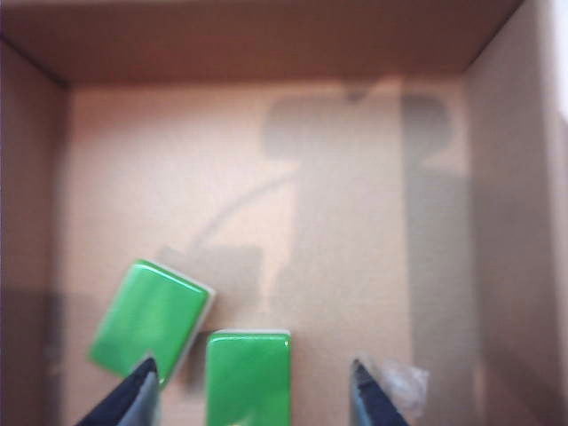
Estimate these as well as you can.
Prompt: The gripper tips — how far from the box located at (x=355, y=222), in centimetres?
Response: 10.0

